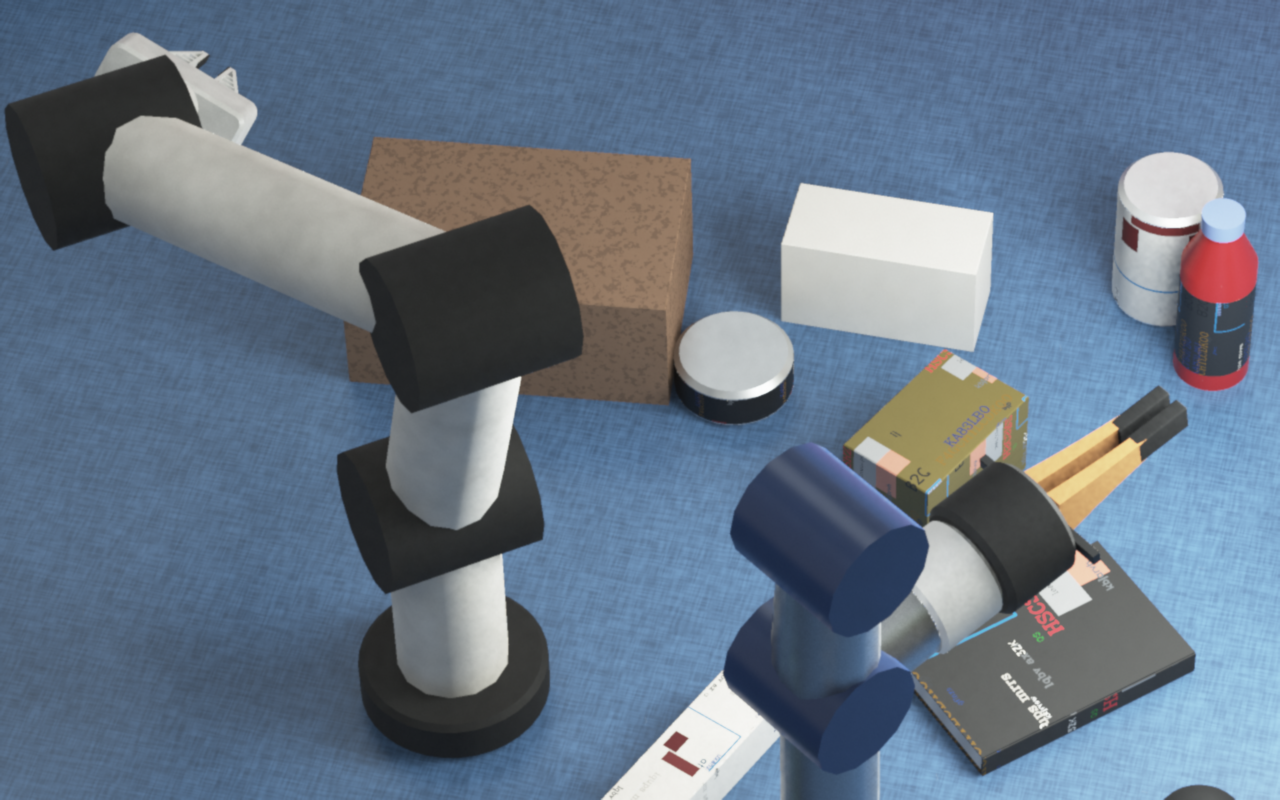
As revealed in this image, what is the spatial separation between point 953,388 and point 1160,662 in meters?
0.247

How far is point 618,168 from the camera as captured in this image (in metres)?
3.605

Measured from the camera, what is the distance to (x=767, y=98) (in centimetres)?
379.2

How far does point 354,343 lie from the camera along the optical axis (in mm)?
3577

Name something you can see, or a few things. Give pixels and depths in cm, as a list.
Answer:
- can [1157, 231]: 355.0 cm

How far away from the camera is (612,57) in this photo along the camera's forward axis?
3.826 meters

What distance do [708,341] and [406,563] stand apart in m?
0.428

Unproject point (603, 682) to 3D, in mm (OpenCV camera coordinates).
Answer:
(-25, 191, 3417)

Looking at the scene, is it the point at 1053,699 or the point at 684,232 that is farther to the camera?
the point at 684,232

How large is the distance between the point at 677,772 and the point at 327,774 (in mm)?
239

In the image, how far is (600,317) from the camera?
11.567 ft

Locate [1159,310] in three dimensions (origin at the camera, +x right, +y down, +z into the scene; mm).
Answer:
(371, -64, 3608)

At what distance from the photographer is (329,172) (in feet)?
12.308

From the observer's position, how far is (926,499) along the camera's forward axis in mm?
3429

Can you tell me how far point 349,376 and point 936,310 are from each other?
421 mm

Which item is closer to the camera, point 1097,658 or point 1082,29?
point 1097,658

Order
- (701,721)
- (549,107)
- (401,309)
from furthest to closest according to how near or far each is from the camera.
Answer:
(549,107), (701,721), (401,309)

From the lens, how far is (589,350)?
355.2 cm
